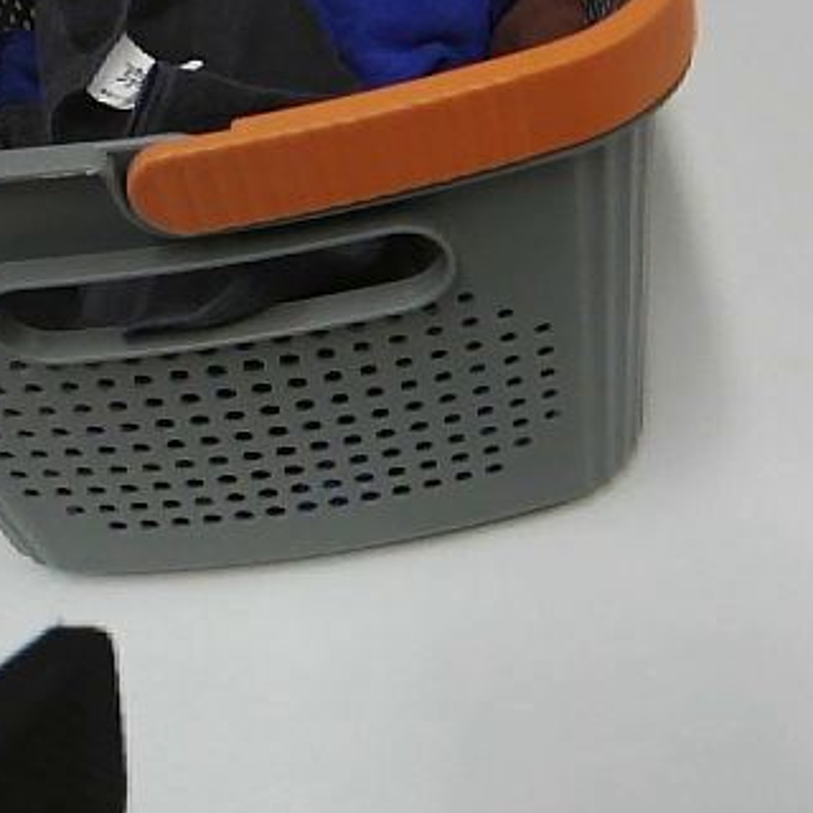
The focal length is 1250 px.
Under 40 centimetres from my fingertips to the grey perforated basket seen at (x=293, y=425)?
Yes.

